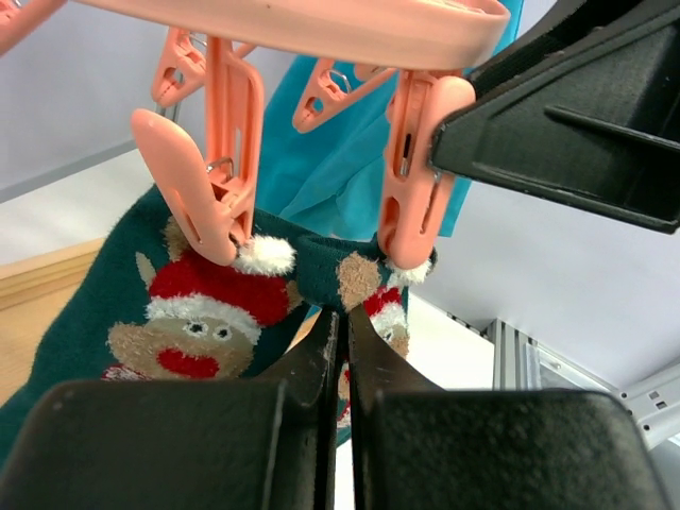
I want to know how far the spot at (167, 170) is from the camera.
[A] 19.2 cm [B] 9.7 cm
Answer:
B
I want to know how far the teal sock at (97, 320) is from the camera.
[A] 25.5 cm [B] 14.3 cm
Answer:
B
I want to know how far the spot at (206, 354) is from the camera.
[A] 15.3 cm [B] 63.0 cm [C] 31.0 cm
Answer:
A
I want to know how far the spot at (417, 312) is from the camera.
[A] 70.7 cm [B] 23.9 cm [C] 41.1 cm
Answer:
A
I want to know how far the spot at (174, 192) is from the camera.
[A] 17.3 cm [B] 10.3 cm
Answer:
B
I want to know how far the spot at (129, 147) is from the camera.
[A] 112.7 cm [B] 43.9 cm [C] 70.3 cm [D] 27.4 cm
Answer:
C
